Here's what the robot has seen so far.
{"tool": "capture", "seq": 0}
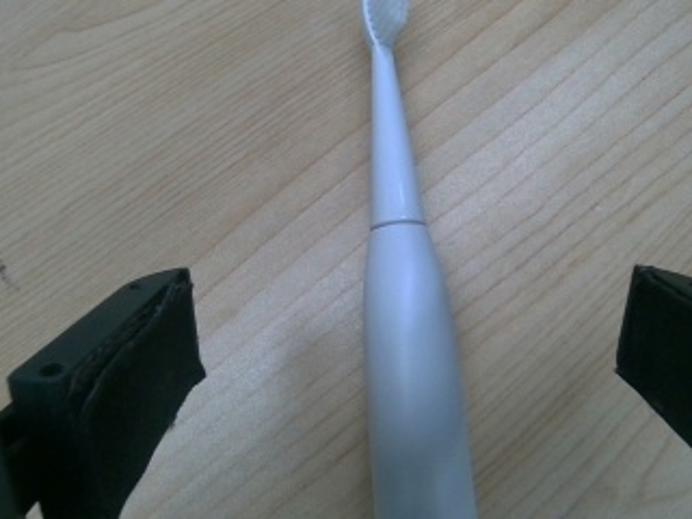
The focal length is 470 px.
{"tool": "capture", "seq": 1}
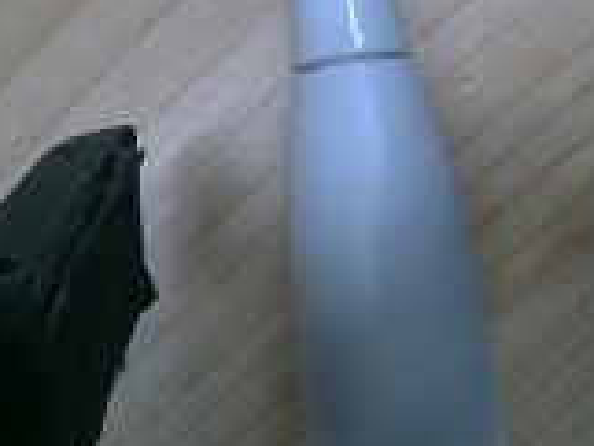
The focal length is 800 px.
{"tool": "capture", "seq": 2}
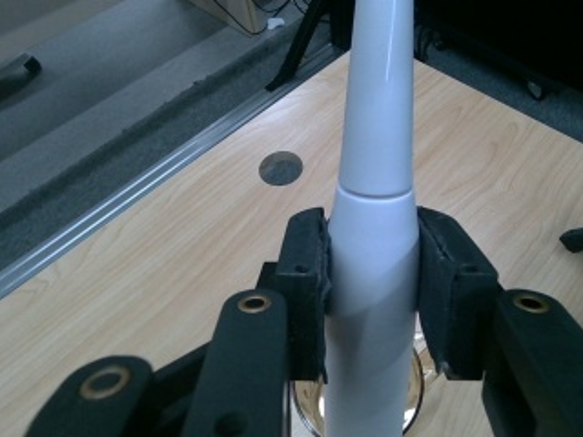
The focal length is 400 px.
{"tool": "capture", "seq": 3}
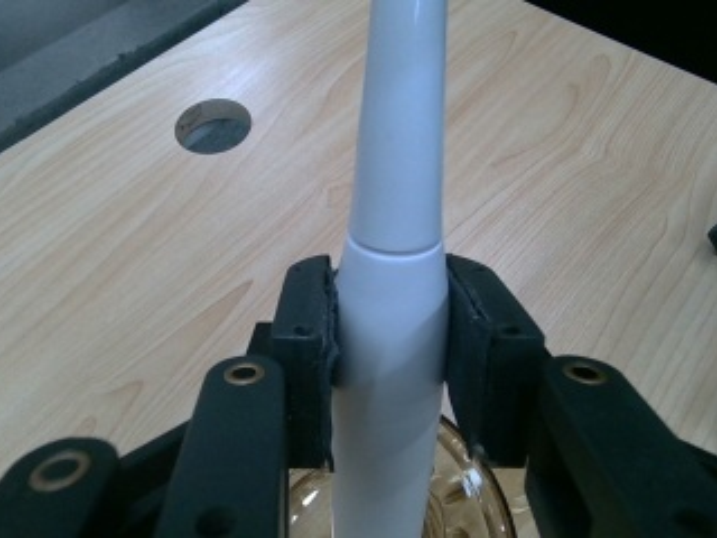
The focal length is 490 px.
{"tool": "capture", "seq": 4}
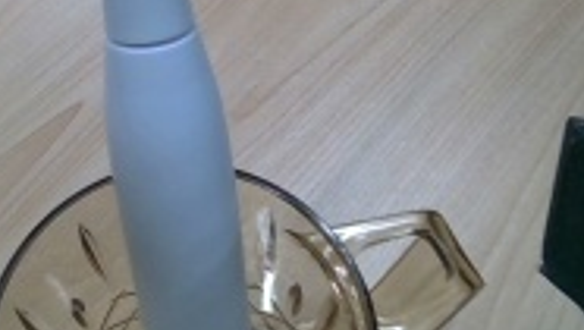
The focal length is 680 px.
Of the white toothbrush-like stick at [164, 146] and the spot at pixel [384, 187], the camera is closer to the white toothbrush-like stick at [164, 146].
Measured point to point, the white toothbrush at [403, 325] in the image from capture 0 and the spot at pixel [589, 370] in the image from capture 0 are 0.057 metres apart.
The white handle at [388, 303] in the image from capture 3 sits 0.089 metres from the camera.
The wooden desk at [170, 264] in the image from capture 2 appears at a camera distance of 0.401 metres.
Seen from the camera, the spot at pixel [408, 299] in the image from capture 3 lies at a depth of 0.089 metres.
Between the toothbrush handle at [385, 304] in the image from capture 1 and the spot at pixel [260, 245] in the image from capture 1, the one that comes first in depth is the toothbrush handle at [385, 304] in the image from capture 1.
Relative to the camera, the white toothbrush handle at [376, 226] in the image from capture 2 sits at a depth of 0.087 metres.
